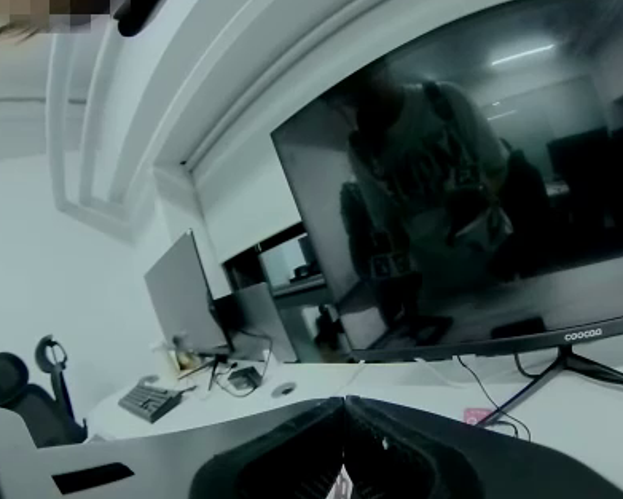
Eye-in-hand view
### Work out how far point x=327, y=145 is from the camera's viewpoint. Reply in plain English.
In camera coordinates, point x=327, y=145 has a depth of 286 millimeters.

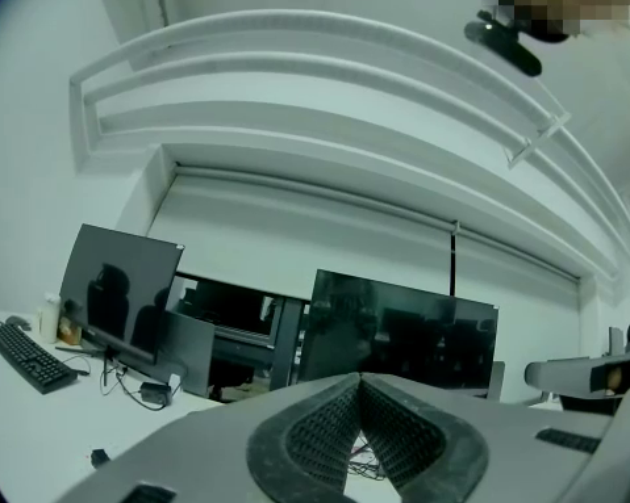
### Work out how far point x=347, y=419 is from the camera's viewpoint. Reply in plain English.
In camera coordinates, point x=347, y=419 has a depth of 80 millimeters.

